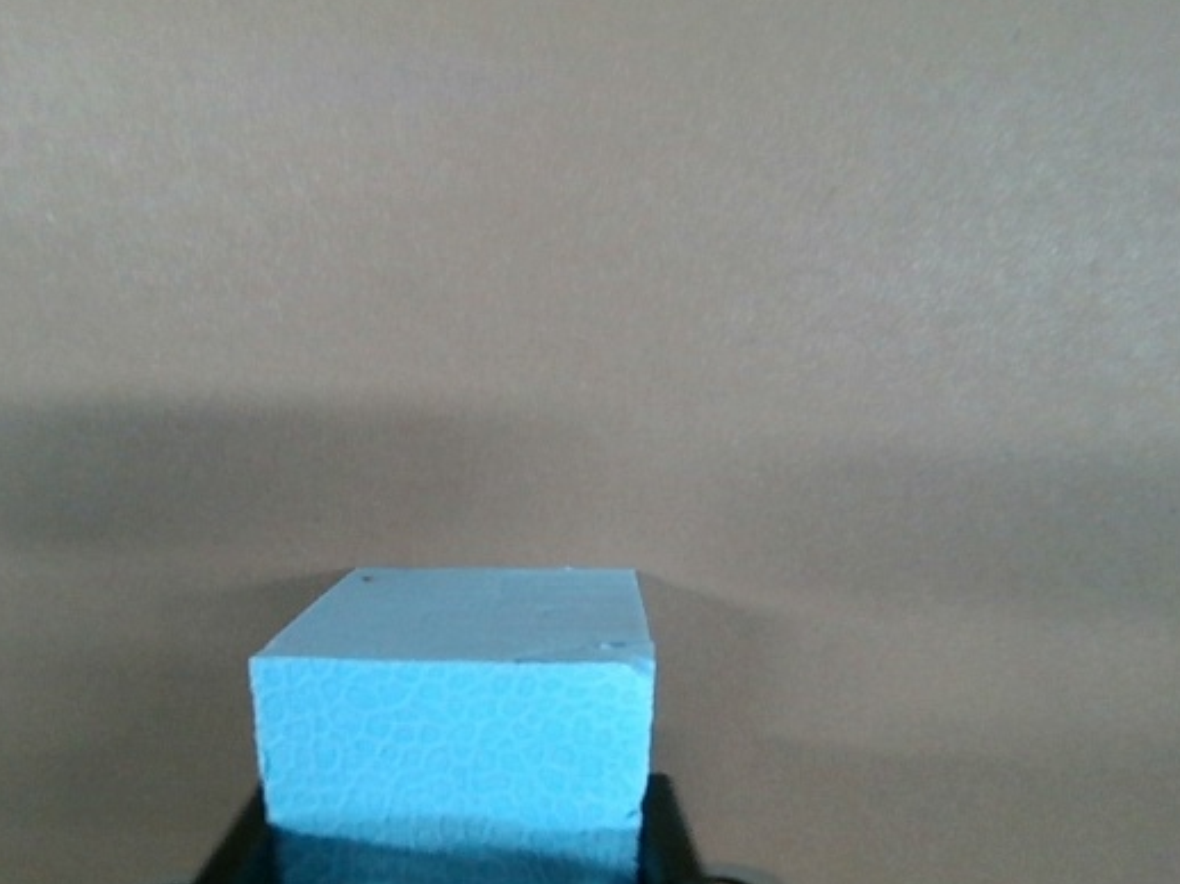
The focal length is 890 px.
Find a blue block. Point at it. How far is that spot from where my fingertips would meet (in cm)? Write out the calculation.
Where the fingertips would meet: at (467, 819), depth ≈ 16.4 cm
Blue block: at (456, 716), depth ≈ 12.9 cm
Ahead = object depth − fingertip depth = 12.9 − 16.4 = -3.5 cm
Right of the fingertips ≈ 0.1 cm
Down from the fingertips ≈ -2.8 cm
Total distance = √(ahead² + right² + down²) = √((-3.5)² + 0.1² + (-2.8)²) = 4.5 cm
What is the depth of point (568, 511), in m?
0.181
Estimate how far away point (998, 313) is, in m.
0.168
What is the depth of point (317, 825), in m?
0.135
